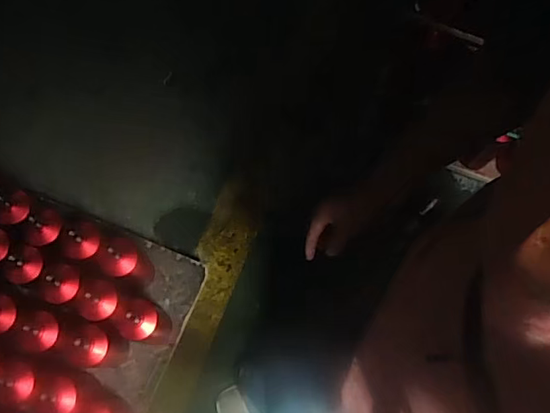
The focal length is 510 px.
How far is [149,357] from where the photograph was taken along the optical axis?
1.162 metres

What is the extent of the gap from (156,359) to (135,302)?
7.42 inches

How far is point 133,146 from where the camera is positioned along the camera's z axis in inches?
53.94

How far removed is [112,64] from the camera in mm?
1269

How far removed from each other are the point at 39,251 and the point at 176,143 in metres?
0.472

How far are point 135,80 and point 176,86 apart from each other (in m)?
0.106

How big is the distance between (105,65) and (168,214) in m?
0.414

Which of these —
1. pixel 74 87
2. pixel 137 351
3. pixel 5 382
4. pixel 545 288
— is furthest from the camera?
pixel 74 87

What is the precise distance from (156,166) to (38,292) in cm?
47.7

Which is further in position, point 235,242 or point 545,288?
point 235,242

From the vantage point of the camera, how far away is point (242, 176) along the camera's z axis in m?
1.428

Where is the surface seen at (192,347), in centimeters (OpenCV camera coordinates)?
(-20.3, 34.9, 126.2)

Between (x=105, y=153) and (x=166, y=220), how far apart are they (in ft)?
0.792

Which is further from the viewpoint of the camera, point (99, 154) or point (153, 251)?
point (99, 154)

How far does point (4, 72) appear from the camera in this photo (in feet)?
3.991

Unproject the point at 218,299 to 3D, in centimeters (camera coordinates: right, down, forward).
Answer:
(-14.4, 23.7, 130.2)

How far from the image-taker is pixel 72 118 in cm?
134.1

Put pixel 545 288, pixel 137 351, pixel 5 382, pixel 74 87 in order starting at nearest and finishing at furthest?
pixel 545 288, pixel 5 382, pixel 137 351, pixel 74 87

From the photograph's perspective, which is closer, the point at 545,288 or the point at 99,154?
the point at 545,288

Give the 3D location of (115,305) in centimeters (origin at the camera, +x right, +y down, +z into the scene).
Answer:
(-32.7, 20.3, 104.4)

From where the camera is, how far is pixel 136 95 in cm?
132.5

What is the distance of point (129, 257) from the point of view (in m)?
1.054
